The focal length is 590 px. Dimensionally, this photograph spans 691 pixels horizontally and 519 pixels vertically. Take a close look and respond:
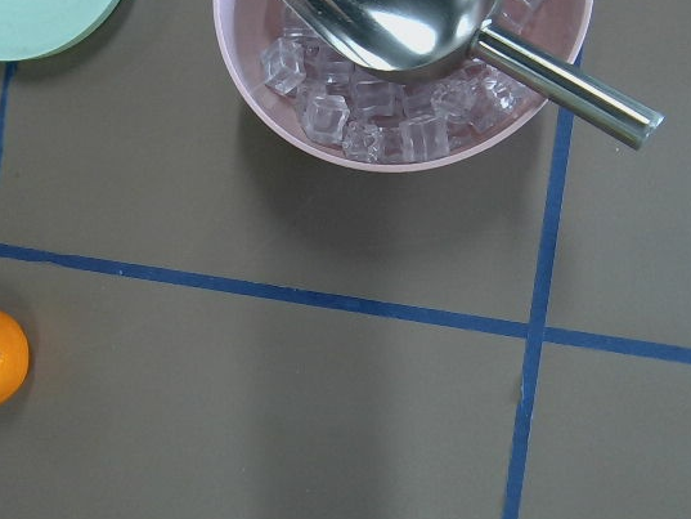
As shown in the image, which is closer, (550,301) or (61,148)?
(550,301)

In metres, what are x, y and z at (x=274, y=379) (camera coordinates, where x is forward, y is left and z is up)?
(0.409, 0.049, -0.082)

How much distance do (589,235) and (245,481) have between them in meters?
0.283

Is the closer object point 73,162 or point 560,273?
point 560,273

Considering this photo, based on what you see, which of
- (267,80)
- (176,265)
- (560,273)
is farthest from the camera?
(176,265)

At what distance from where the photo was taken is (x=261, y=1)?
14.43 inches

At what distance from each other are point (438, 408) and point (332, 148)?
18.3 centimetres

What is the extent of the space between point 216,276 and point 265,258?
37 millimetres

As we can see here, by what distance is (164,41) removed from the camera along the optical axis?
16.79 inches

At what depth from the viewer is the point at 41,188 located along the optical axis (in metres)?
0.432

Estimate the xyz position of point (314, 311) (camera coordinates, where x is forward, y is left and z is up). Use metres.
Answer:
(0.408, 0.021, -0.035)

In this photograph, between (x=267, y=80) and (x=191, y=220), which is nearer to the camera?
(x=267, y=80)

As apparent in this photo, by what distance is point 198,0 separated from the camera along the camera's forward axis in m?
0.425

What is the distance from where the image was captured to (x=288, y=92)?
36.0cm

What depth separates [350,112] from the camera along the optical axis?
36.0 cm

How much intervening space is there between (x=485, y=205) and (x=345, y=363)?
0.142 m

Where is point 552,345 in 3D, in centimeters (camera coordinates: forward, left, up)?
(39.0, -13.4, -5.6)

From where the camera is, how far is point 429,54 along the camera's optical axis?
1.067ft

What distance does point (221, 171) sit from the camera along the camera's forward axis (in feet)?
1.372

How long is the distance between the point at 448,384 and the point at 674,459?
14.6 centimetres

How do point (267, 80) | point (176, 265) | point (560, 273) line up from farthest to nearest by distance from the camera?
point (176, 265)
point (560, 273)
point (267, 80)

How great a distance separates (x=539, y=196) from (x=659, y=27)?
5.27 inches

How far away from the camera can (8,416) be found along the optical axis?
42.8cm
